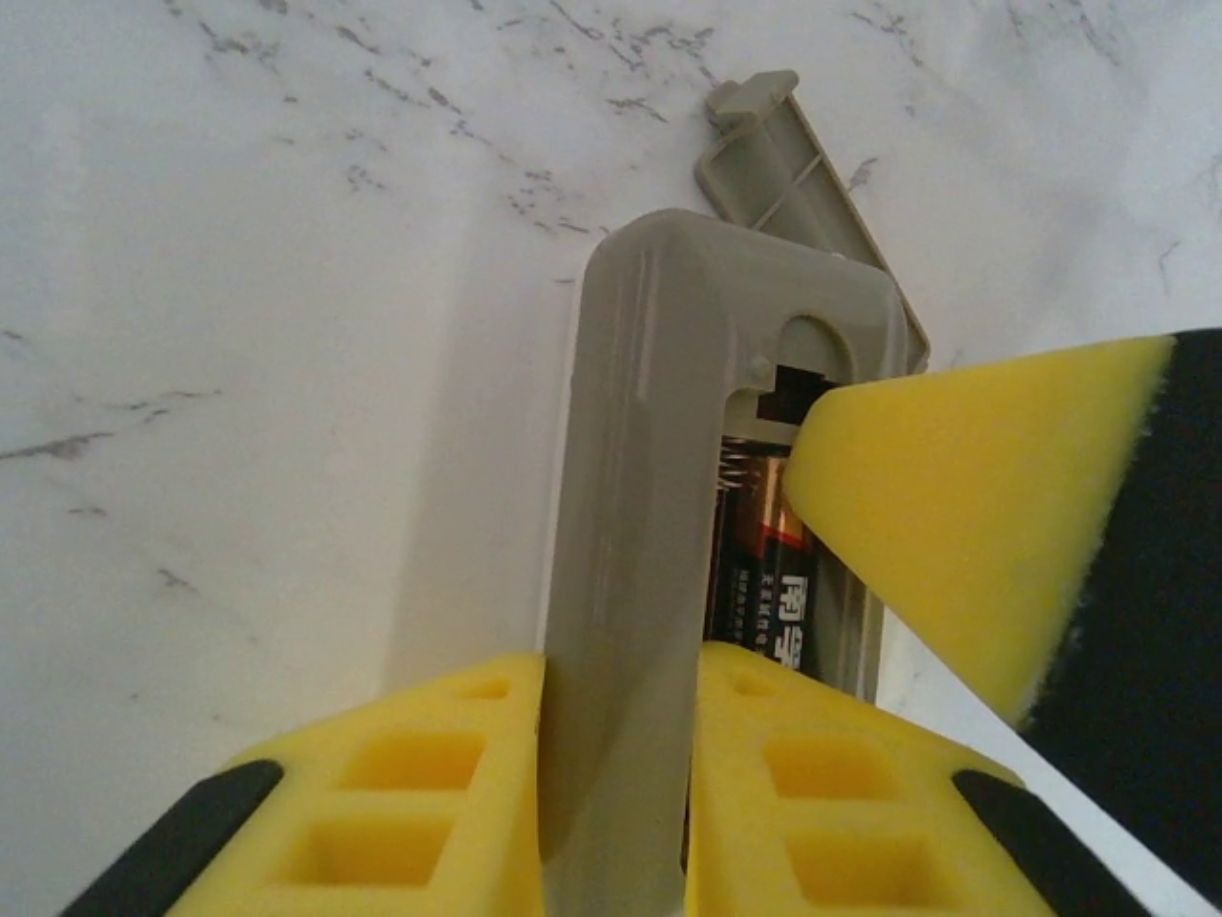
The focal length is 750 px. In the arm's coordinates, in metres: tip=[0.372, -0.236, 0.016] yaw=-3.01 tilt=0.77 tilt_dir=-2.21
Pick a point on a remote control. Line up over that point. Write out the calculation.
Remote control: pixel (631, 535)
Where the gripper would land: (616, 688)
Gap right in the picture ≈ -0.005 m
Gap up in the picture ≈ 0.021 m
Picture right, in the arm's axes = (cos(yaw), sin(yaw)) = (cos(-3.01), sin(-3.01)) = (-0.991, -0.131)
Picture up, in the arm's axes = (-sin(yaw), cos(yaw)) = (0.131, -0.991)
Move = gap right * picture right + gap up * picture up = -0.005 * (-0.991, -0.131) + 0.021 * (0.131, -0.991) = (0.008, -0.020) m
Target = tip + move = (0.372, -0.236) + (0.008, -0.020) = (0.380, -0.256) m
Length of the move = sqrt(0.008^2 + (-0.020)^2) = 0.022 m
Lined up before moving (within 0.02 m)? 0.022 >= 0.02, so no
